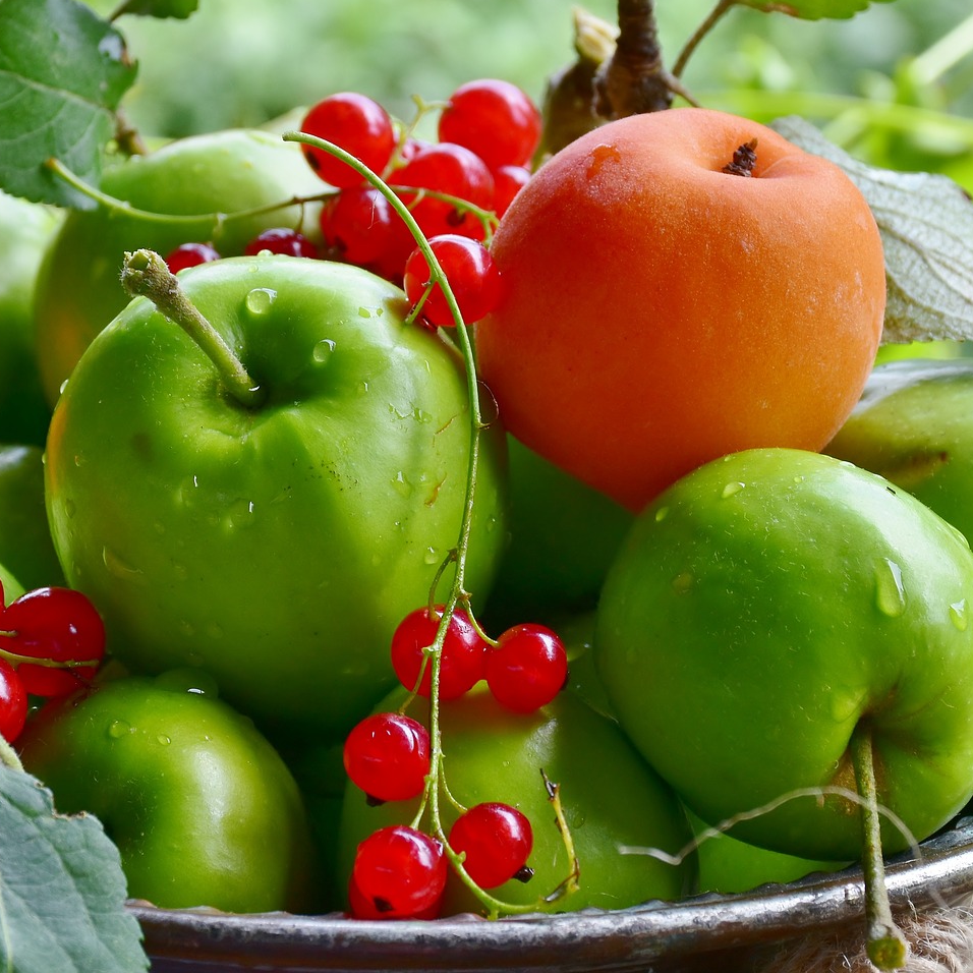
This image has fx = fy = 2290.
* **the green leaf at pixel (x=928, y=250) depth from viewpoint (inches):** 11
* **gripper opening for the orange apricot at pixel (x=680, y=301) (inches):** 2
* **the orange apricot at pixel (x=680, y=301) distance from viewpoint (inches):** 9
